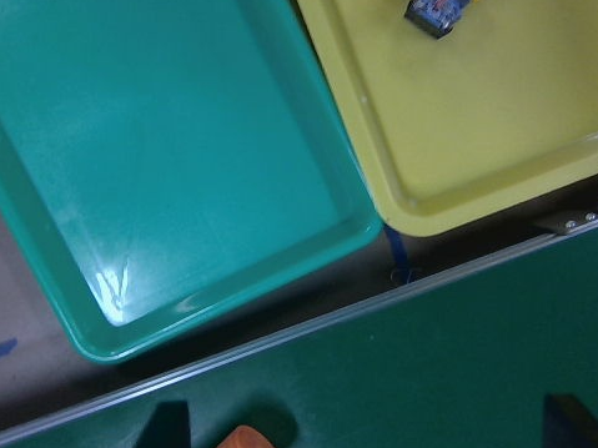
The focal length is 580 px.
What's the depth to the point at column 80, row 242? (in millimeters) A rough figure will do. Use a full sentence. The point at column 80, row 242 is at a depth of 446 millimeters.
Estimate depth: the point at column 156, row 331. (in millimeters) A rough figure will do. Use a full sentence. Looking through the camera, the point at column 156, row 331 is about 432 millimeters away.
How far is it from the point at column 156, row 331 over to the point at column 99, row 222? (in millimeters) A rough figure will do. Use a full sentence. The point at column 156, row 331 and the point at column 99, row 222 are 93 millimeters apart.
